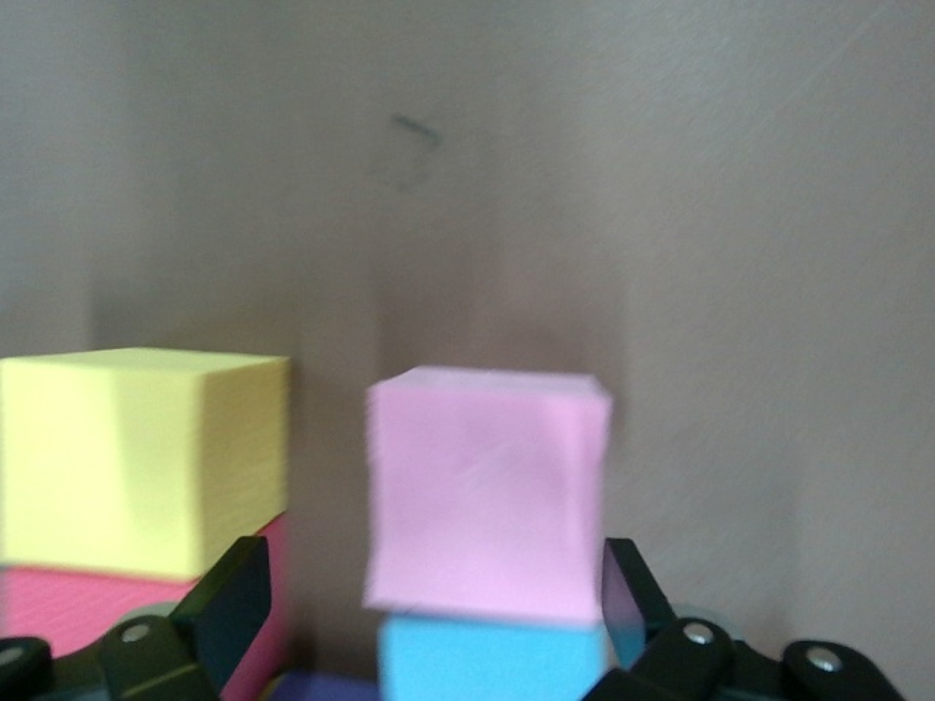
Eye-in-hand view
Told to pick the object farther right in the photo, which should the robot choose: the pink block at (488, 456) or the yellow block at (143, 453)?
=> The pink block
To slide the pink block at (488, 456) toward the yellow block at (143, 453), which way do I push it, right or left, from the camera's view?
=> Left
